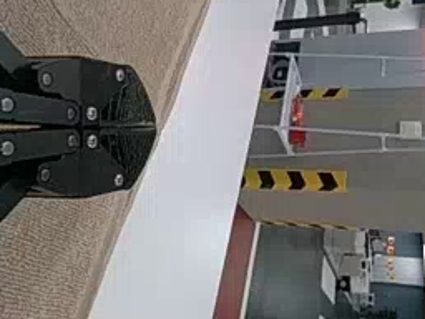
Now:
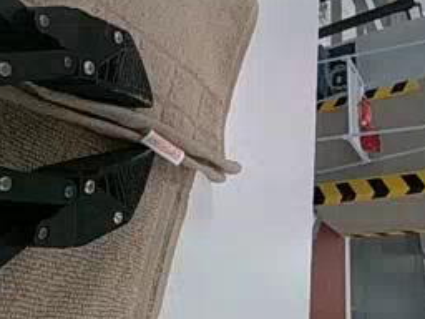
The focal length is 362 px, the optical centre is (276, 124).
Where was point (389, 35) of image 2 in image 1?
[332, 43]
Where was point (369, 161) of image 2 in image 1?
[292, 155]
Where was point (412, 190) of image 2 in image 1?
[325, 187]
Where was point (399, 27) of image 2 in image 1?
[342, 38]
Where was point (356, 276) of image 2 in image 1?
[259, 260]
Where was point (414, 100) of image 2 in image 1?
[341, 107]
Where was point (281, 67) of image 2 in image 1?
[239, 51]
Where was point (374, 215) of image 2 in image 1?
[287, 205]
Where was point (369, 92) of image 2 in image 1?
[304, 91]
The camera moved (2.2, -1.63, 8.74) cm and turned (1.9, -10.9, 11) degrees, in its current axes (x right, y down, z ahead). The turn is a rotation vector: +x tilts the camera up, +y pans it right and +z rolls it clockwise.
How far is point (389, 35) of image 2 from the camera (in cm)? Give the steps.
Match in image 1: (332, 43)
Lens distortion: small
Corrected for the turn = (332, 43) rotated by (-1.9, 10.9, -11) degrees = (388, 36)
Parallax in x = 388 - 389 = -1 px, too small to triangulate
Estimated depth ~ 255.8 cm
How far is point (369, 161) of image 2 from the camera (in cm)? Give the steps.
Match in image 1: (292, 155)
Lens distortion: small
Corrected for the turn = (292, 155) rotated by (-1.9, 10.9, -11) degrees = (369, 158)
Parallax in y = 158 - 161 = -3 px, too small to triangulate
Estimated depth ~ 203.0 cm
